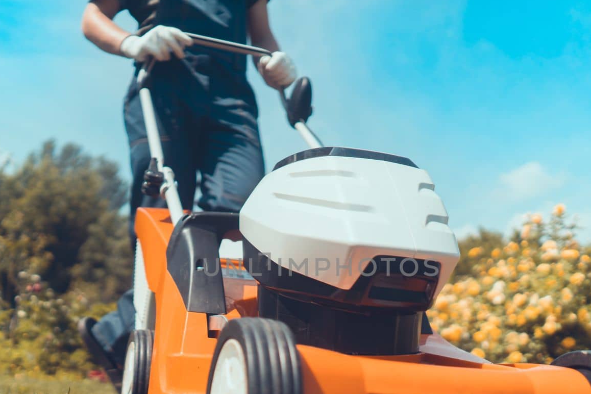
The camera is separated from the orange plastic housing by 1.19 metres.
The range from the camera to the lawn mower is 1.32 metres.
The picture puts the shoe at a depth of 2.11 metres.
